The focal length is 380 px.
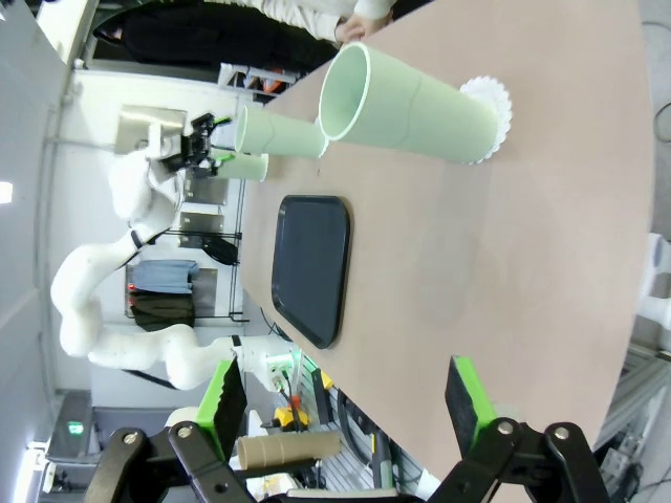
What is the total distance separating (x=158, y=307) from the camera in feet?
12.92

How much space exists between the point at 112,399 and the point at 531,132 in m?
4.98

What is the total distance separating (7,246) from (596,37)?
373.2cm

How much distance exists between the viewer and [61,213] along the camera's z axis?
3400 mm

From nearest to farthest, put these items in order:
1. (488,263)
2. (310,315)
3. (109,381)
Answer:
(488,263) < (310,315) < (109,381)

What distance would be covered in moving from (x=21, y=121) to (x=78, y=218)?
1.46m

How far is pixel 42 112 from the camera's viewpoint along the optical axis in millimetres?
2666

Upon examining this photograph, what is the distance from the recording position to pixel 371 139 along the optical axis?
305 millimetres

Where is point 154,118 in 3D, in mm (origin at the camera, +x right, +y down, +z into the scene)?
(-2039, -1598, 3737)

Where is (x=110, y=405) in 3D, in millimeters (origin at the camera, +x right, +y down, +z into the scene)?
(-2786, 1774, 3891)

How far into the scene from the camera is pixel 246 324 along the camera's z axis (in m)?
4.50

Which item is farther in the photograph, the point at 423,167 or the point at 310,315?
the point at 310,315

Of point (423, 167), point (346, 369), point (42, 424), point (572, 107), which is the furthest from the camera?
point (42, 424)

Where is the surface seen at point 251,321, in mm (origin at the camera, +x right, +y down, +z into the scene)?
(-993, 697, 4328)

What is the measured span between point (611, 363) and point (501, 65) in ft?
0.98

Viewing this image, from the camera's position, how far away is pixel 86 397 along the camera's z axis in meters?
3.74

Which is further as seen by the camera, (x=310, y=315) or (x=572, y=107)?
(x=310, y=315)

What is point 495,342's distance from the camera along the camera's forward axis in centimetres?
33.9

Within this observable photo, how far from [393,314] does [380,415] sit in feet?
0.48

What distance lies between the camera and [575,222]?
269 millimetres

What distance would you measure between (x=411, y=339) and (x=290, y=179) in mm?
525

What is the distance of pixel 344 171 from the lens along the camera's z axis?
0.62 meters

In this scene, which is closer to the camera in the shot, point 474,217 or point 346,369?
point 474,217
